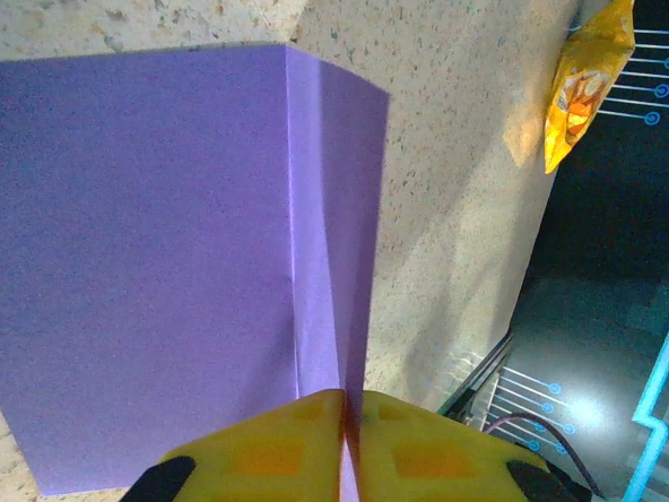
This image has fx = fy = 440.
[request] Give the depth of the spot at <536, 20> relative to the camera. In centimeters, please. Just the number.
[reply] 32.5
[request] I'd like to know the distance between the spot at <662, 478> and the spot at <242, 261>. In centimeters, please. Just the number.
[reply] 76.7
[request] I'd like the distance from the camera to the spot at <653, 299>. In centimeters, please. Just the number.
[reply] 60.6
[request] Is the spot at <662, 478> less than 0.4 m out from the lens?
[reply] Nope
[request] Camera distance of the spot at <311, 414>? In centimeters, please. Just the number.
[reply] 7.8
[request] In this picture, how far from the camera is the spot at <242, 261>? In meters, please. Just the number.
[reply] 0.137
